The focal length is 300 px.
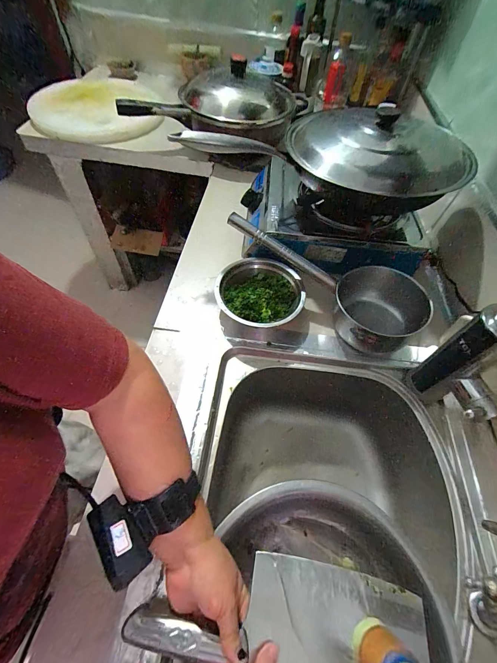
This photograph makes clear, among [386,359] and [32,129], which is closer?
[386,359]

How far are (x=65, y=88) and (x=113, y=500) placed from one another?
1439mm

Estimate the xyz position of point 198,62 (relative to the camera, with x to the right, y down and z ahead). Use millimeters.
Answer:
(-182, -988, 1045)

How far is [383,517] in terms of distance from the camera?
418mm

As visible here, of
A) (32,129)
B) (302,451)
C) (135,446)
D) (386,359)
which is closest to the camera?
(135,446)

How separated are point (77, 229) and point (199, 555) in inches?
54.13

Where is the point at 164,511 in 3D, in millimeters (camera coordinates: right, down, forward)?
(-81, 176, 303)

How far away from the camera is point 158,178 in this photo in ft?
3.33

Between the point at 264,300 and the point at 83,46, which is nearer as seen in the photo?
the point at 264,300

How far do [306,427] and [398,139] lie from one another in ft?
1.92

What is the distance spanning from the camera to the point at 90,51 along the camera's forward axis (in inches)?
46.03

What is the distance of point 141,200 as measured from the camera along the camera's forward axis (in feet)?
3.66

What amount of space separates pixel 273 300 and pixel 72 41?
1.45 meters

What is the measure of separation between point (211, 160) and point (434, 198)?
24.87 inches

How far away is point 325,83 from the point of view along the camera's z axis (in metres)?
0.91

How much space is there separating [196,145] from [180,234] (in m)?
0.73

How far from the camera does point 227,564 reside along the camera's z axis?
1.047 ft

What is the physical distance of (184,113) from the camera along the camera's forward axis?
76.3 centimetres

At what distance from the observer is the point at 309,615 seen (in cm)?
32.8

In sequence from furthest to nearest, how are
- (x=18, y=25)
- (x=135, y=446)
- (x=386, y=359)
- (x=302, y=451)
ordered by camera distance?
(x=18, y=25)
(x=302, y=451)
(x=386, y=359)
(x=135, y=446)

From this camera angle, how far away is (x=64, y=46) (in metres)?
1.16

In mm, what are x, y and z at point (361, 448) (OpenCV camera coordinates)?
(240, 244, 623)

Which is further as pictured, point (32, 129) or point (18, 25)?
point (18, 25)
